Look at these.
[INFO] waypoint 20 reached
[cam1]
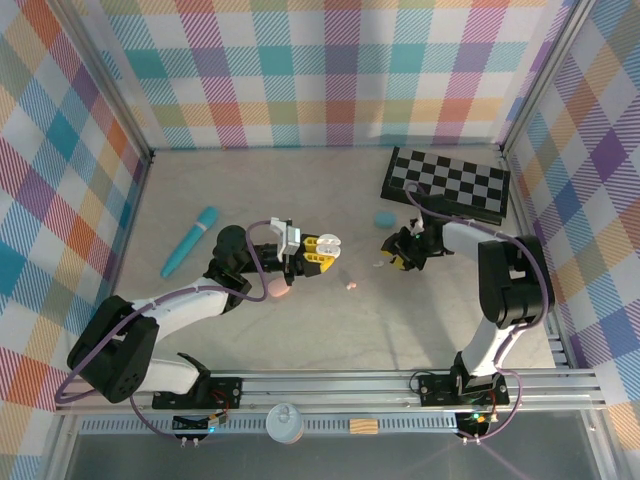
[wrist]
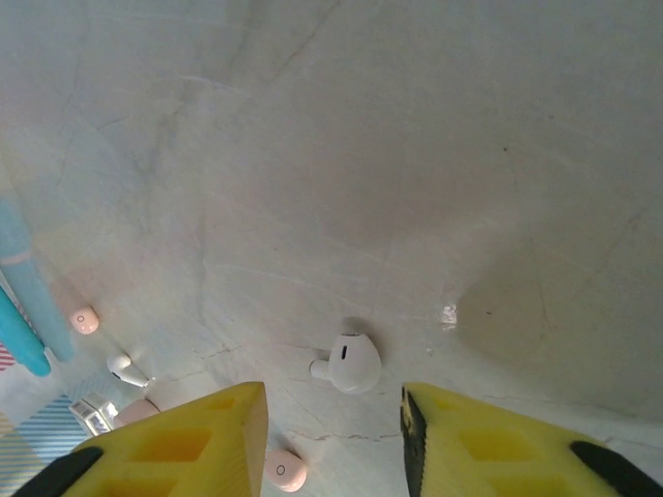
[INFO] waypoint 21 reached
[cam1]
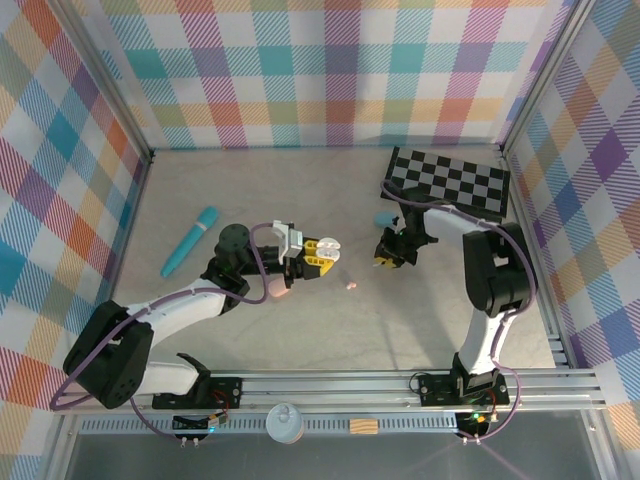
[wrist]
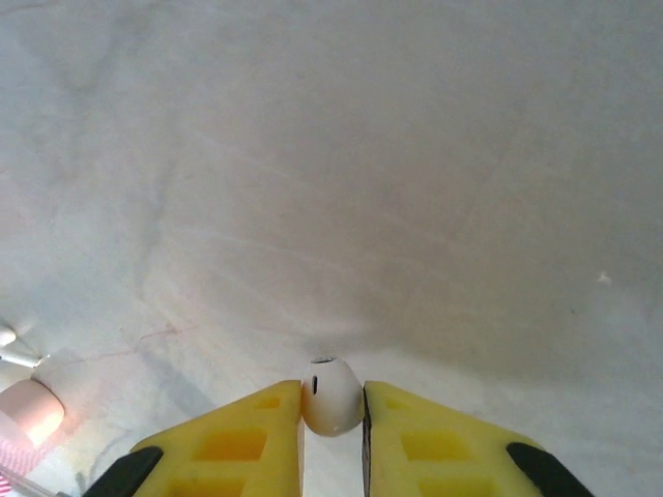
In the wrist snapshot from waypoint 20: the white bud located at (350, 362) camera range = 11.1 cm.
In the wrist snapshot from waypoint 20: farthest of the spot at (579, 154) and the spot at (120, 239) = The spot at (120, 239).
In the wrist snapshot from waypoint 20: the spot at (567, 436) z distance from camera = 6.5 cm.
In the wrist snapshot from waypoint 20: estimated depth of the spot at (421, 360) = 10.7 cm.
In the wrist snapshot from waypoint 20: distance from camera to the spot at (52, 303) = 36.2 cm.
